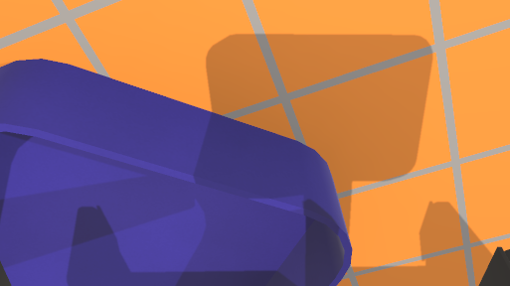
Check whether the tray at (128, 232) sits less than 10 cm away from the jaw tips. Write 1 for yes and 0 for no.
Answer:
1
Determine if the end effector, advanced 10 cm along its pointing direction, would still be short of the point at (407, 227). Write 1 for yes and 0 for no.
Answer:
0
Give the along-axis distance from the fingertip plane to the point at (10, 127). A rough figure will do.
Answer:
approximately 2 cm
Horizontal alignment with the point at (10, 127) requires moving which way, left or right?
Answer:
left
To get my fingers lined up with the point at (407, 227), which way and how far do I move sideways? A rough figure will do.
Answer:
right 6 cm
